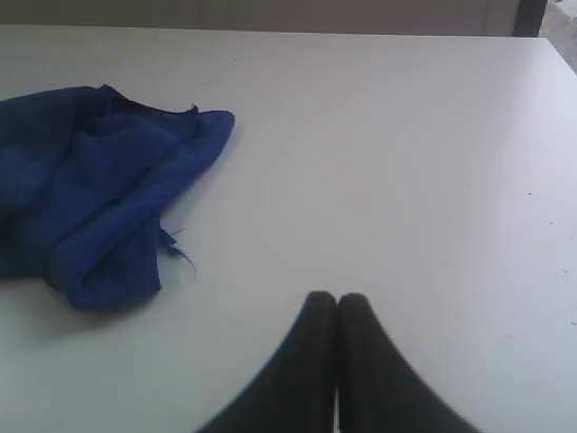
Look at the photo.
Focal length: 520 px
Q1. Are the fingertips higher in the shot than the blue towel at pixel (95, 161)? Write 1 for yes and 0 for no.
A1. 0.

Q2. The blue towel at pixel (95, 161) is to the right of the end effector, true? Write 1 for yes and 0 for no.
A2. 0

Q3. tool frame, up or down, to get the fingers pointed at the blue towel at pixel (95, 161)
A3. Down.

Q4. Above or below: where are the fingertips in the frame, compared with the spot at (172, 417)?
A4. Above.

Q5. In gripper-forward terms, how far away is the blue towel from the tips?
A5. Around 32 cm.

